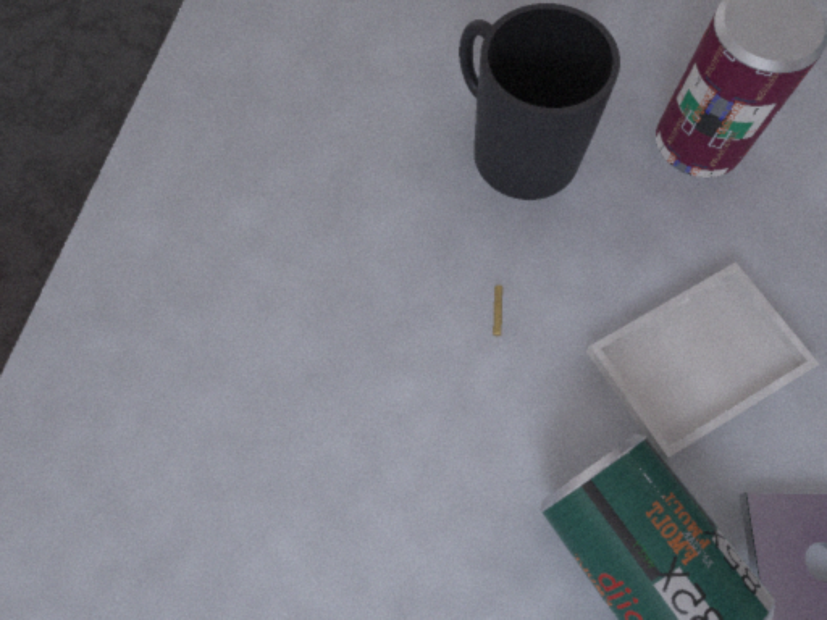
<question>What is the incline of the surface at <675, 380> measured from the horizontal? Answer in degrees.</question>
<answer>0</answer>
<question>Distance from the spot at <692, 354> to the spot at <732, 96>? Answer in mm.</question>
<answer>165</answer>
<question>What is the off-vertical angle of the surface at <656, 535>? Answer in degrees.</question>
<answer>86</answer>
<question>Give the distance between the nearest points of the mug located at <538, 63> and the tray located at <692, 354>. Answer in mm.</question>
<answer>110</answer>
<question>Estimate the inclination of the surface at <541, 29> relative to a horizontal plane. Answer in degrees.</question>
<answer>89</answer>
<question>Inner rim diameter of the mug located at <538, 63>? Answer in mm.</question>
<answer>76</answer>
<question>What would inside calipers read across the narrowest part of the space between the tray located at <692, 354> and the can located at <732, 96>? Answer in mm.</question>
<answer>72</answer>
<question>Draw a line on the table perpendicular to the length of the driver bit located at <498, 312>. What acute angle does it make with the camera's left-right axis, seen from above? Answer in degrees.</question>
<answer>6</answer>
